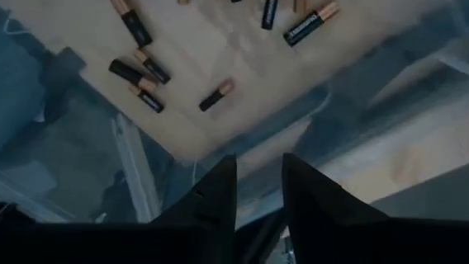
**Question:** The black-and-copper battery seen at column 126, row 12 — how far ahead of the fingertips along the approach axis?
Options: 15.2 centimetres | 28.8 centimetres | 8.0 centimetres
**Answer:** 15.2 centimetres

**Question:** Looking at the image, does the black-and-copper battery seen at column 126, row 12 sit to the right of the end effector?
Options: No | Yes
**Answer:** No

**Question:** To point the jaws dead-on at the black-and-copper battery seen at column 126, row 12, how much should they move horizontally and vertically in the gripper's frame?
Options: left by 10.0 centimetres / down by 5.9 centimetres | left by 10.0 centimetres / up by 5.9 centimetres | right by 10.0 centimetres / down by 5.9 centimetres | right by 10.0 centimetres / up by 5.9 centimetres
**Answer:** left by 10.0 centimetres / up by 5.9 centimetres

